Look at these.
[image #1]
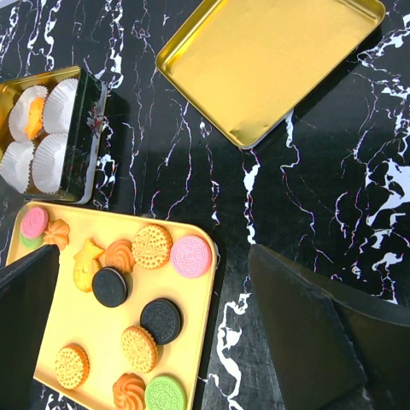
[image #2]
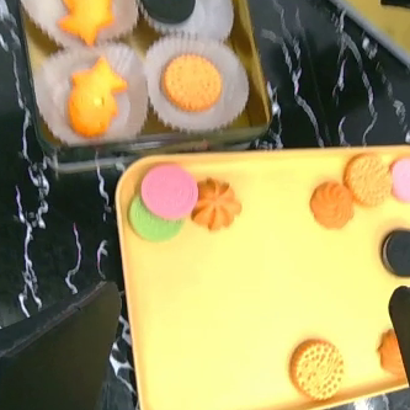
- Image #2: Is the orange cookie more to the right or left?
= right
